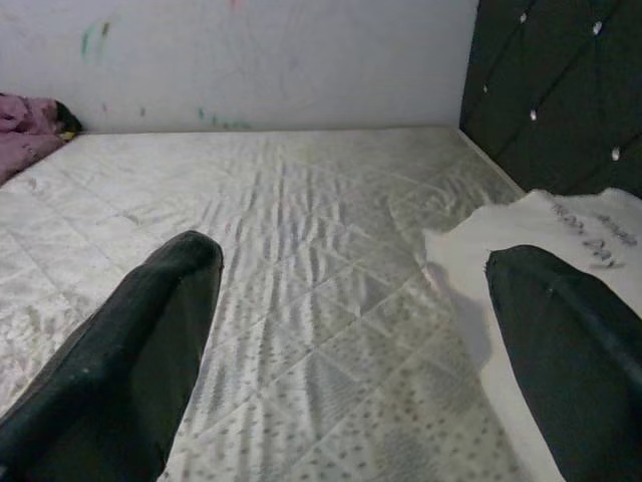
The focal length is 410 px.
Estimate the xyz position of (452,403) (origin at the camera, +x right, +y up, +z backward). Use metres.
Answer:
(0.161, -0.207, -0.508)

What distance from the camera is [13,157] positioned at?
43.52 inches

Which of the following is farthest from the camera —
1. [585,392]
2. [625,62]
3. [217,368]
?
[625,62]

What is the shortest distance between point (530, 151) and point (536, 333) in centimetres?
97.2

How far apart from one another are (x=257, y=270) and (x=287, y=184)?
1.135 ft

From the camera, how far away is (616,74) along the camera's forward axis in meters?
0.682

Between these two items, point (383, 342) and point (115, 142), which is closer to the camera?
point (383, 342)

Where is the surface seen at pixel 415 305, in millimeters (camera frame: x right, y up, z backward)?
(148, -110, -652)

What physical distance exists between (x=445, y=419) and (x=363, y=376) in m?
0.112

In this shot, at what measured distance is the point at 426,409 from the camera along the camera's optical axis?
1.638ft

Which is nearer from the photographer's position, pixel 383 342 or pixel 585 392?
pixel 585 392

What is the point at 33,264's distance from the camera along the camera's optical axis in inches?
29.53

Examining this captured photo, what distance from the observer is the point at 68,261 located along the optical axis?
75.6 centimetres

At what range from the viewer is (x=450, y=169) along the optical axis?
42.14 inches

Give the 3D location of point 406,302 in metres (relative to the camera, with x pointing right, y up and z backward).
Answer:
(0.135, -0.106, -0.658)

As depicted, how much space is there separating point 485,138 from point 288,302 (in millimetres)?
803

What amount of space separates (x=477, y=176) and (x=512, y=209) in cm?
40.8

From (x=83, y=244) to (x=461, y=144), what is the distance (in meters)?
1.014

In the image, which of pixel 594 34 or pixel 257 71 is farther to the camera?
pixel 257 71

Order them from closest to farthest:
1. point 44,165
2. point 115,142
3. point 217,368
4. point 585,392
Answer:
point 585,392
point 217,368
point 44,165
point 115,142

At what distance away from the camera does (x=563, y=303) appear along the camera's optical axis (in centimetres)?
7.5

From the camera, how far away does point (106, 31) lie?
47.82 inches

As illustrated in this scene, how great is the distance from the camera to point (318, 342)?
23.07 inches
